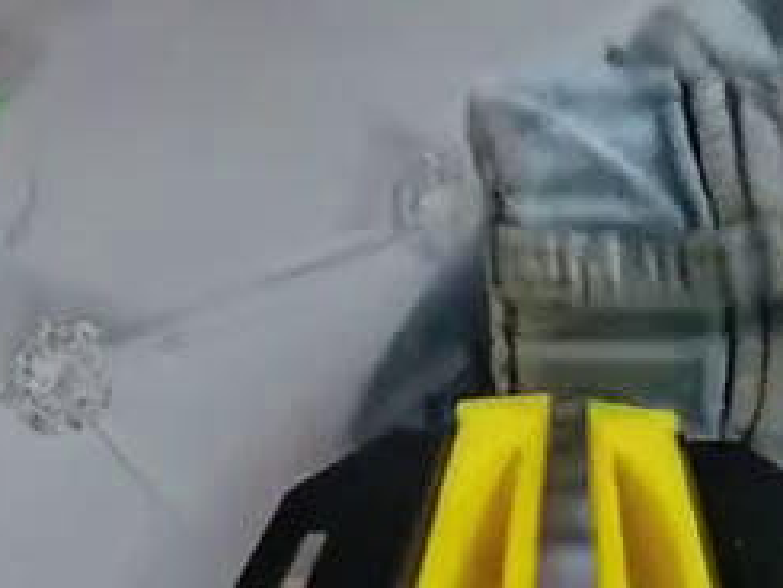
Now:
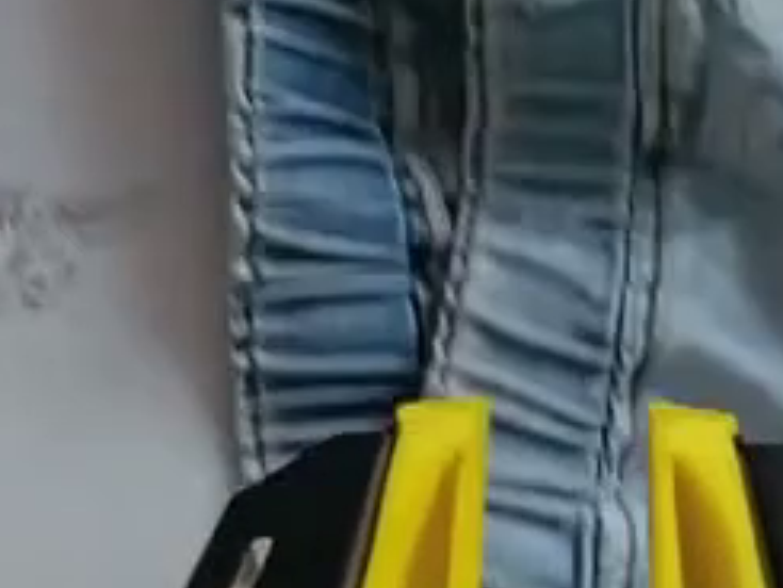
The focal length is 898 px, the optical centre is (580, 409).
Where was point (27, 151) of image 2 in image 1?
out of view
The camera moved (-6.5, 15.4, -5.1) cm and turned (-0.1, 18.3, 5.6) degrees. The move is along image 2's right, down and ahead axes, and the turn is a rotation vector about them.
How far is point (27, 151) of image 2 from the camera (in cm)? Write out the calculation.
Same point in image 1: out of view, so can't triangulate
Depth ≈ 17.4 cm
